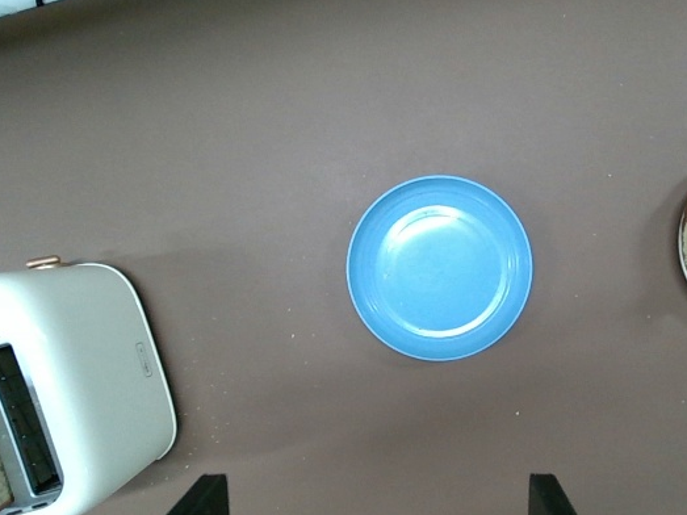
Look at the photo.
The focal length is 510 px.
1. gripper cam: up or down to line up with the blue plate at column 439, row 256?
up
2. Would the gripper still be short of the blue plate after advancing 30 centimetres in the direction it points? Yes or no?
yes
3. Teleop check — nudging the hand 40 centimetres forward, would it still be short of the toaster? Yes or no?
no
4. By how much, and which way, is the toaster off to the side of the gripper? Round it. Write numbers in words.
left: twenty-seven centimetres
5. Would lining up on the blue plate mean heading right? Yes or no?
yes
